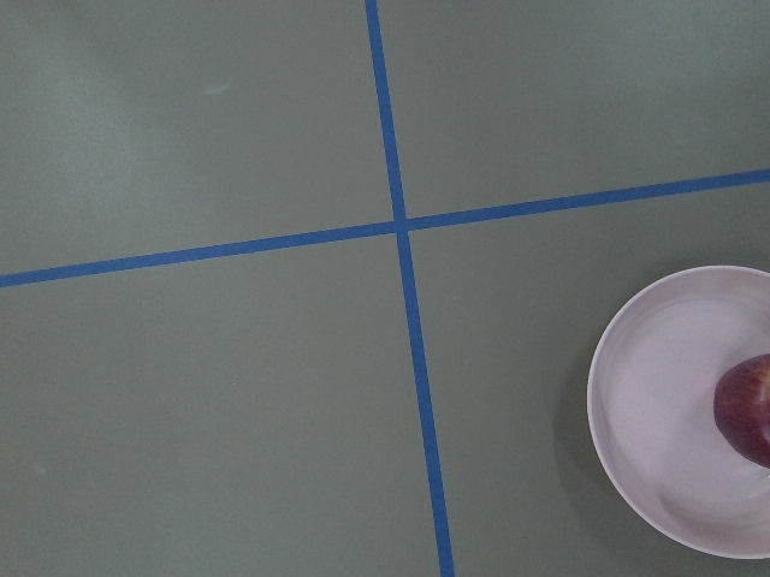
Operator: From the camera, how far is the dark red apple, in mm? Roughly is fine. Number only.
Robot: 366
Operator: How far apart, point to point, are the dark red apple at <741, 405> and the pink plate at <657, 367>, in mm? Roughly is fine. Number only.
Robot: 63
